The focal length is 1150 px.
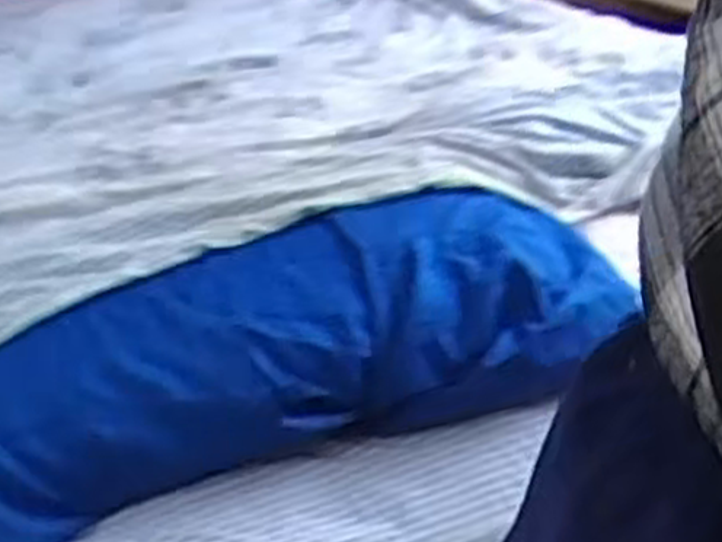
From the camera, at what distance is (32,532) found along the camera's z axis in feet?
3.12

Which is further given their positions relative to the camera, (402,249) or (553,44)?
(553,44)

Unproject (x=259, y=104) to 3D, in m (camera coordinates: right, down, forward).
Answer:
(-0.152, -0.249, 1.736)

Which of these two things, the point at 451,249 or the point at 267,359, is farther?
the point at 451,249

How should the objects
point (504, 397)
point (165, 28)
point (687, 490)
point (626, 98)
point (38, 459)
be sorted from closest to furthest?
point (687, 490) < point (38, 459) < point (504, 397) < point (626, 98) < point (165, 28)

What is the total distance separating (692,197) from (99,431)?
811mm

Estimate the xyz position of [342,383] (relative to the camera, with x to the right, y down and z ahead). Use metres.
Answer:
(-0.016, 0.102, 1.037)

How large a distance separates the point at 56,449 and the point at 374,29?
53.44 inches

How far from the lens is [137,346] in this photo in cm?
100.9

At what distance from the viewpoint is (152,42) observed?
1.98 metres

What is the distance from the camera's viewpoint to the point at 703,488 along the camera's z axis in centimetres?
28.1

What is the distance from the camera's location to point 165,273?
1090 mm

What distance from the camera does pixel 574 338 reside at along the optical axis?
3.559 ft

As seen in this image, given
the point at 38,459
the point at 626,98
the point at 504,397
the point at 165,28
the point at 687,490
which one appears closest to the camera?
the point at 687,490

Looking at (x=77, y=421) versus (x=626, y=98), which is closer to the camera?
(x=77, y=421)

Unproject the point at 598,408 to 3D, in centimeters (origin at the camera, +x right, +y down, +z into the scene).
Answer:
(6.7, 3.9, 32.5)

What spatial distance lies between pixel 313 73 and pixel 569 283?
83.5cm

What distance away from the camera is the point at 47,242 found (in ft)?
3.79

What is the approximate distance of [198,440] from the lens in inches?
39.46

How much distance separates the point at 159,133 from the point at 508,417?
30.09 inches

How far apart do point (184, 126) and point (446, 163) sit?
21.08 inches

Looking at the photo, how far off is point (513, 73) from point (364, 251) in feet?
3.35

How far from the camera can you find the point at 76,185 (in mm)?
1522
